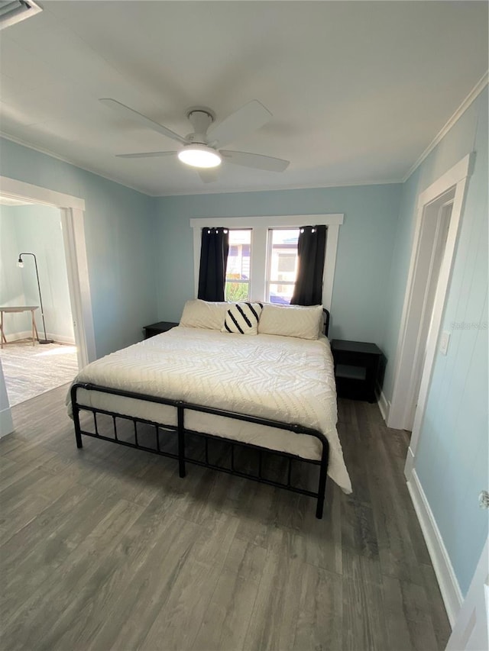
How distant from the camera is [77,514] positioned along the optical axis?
1577mm

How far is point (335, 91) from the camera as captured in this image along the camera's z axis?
1.53 m

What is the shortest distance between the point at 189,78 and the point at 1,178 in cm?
185

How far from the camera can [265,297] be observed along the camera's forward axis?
373cm

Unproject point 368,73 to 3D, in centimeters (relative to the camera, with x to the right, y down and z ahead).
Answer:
(65, -132, 138)

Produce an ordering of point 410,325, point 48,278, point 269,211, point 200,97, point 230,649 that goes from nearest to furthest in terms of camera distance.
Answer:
1. point 230,649
2. point 200,97
3. point 410,325
4. point 269,211
5. point 48,278

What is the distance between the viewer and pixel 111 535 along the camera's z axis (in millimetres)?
1462

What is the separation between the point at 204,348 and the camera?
2537mm

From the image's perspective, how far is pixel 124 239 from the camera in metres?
3.50

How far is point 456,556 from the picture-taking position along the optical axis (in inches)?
47.5

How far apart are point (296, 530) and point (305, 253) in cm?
285

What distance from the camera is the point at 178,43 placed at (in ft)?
4.02

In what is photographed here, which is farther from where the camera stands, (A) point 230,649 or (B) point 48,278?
(B) point 48,278

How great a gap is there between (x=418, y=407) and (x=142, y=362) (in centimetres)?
210

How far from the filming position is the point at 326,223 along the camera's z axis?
3262mm

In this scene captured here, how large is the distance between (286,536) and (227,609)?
0.45 metres

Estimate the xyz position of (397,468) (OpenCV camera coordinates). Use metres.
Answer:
(1.19, 1.11, 2.04)

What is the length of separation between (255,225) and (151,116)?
1877 millimetres

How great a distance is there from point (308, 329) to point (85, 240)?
272 cm

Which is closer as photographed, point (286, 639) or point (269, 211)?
point (286, 639)

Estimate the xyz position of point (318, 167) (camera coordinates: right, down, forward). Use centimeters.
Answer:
(76, -162, 268)

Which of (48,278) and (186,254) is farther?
(48,278)

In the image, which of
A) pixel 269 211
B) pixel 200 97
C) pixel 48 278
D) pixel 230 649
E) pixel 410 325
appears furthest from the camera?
pixel 48 278
